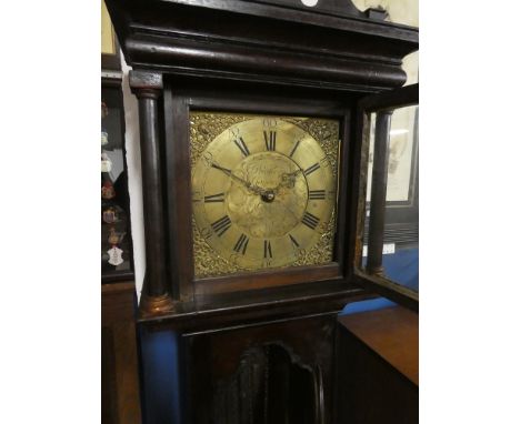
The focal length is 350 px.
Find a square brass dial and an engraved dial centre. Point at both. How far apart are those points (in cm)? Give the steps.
Square brass dial: at (261, 191), depth ≈ 63.6 cm
Engraved dial centre: at (267, 195), depth ≈ 63.4 cm
Gap across the image ≈ 1.3 cm
Depth gap = 63.6 - 63.4 = 0.2 cm
Total distance = sqrt(gap across the image^2 + depth gap^2) = sqrt(1.3^2 + 0.2^2) = 1.3 cm
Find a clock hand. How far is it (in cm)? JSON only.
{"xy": [239, 180], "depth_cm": 62.4}
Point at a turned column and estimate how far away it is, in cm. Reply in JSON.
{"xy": [151, 191], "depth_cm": 56.1}
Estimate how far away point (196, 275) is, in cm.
62.6
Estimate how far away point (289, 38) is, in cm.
55.4
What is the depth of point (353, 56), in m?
0.595
